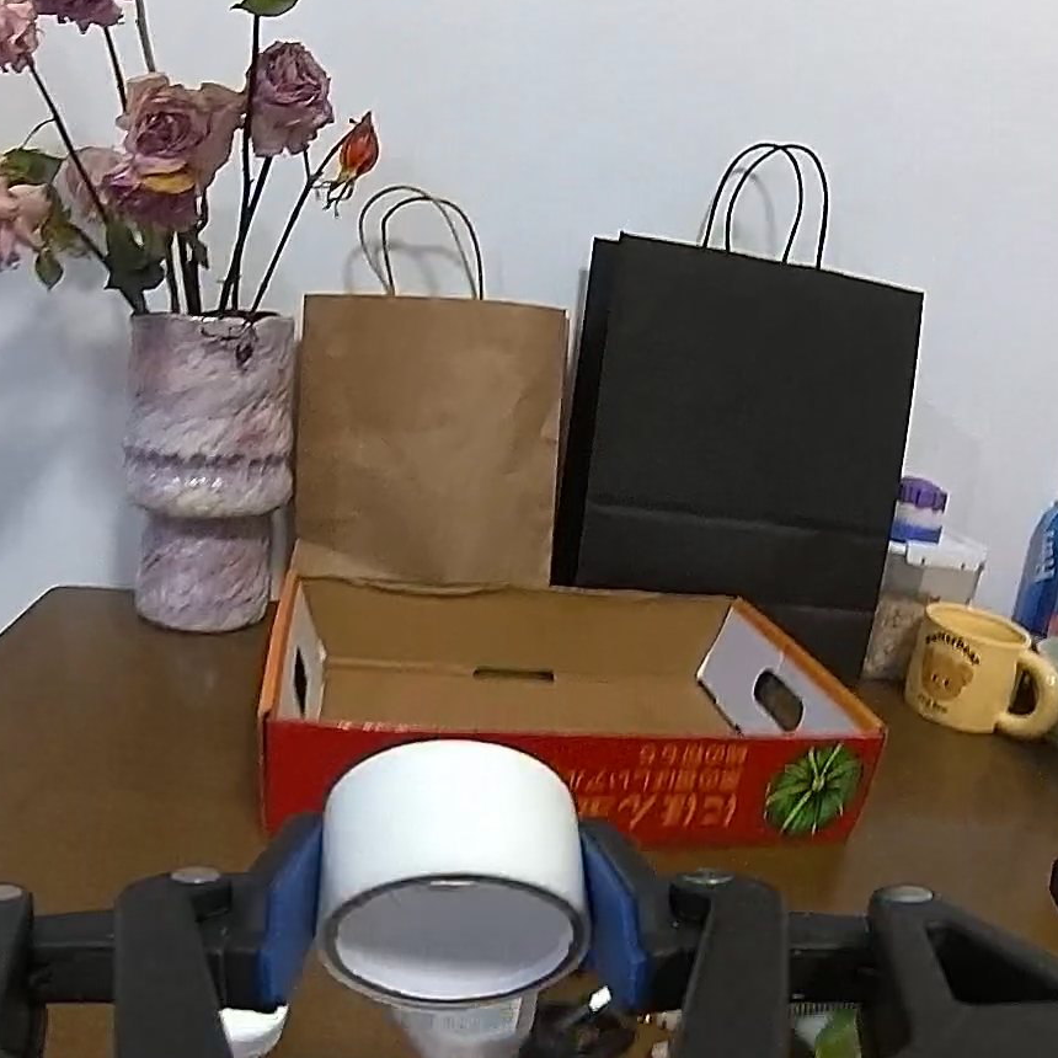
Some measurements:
Between the white tape roll @ x=429, y=879 and the orange-edged cardboard box @ x=599, y=701, the one lying at greater depth is the orange-edged cardboard box.
